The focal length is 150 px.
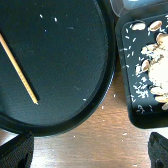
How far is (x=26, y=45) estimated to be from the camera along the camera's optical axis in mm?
302

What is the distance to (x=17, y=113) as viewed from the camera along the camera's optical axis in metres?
0.34

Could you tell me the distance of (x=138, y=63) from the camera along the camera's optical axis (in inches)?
10.33

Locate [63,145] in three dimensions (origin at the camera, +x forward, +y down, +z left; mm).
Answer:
(342, 139, 45)

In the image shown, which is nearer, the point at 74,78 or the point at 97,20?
the point at 97,20

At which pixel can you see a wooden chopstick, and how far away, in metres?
[8,52], 0.311 metres

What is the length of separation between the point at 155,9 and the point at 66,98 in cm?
22.0

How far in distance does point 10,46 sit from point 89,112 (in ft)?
0.68

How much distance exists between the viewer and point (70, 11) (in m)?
0.27

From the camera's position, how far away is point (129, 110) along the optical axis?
26.6 cm

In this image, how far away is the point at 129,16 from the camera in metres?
0.23

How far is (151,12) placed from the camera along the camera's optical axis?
23.0 centimetres

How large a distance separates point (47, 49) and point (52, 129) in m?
0.17

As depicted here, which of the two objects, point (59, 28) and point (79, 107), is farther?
point (79, 107)

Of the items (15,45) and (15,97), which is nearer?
(15,45)

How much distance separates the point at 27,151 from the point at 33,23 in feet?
0.85

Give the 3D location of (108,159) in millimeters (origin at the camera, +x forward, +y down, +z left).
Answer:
(324, 163, -52)

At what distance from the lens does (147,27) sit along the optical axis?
24.6 centimetres
